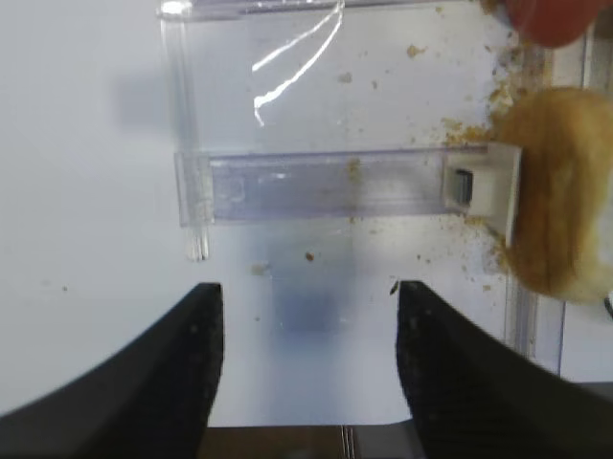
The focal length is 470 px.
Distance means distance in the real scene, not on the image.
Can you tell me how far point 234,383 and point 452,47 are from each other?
8.33 inches

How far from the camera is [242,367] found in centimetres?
26.4

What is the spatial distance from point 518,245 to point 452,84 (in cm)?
8.2

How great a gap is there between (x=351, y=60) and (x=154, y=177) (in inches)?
4.52

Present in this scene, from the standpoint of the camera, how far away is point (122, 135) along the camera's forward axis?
0.781ft

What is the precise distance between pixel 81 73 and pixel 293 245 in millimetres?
135

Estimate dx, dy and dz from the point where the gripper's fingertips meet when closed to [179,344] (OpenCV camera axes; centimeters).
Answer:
(-2.4, -0.3, -3.5)

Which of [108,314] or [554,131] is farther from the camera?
[108,314]

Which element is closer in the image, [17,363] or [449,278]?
[449,278]

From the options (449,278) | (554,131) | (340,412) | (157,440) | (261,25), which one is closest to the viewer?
(157,440)

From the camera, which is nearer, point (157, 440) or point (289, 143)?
point (157, 440)

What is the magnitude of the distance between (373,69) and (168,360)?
0.180 metres

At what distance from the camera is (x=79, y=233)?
25.1cm

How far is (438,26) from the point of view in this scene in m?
0.219

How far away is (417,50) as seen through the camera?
0.728ft

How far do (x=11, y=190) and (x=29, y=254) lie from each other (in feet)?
0.117

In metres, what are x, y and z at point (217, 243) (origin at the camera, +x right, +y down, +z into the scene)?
(-0.048, 0.019, 0.248)

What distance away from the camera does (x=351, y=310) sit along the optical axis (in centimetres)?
25.4

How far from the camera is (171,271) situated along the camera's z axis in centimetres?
25.3

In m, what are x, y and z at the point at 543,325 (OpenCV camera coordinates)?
(0.125, 0.062, 0.250)

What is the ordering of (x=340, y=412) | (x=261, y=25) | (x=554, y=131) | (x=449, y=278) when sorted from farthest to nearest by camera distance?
(x=340, y=412)
(x=449, y=278)
(x=261, y=25)
(x=554, y=131)

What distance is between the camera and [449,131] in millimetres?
230

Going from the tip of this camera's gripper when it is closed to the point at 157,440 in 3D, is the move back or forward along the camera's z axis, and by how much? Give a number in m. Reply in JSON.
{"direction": "back", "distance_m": 0.048}

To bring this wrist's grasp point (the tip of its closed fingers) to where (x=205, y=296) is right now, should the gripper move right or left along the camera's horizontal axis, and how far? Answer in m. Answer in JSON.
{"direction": "left", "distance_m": 0.024}

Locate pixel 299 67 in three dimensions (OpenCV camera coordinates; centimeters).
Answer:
(-0.4, -6.8, 22.6)

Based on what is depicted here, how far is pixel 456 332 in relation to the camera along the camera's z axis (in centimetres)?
8.9

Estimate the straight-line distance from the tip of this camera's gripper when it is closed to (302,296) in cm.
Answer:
13.4
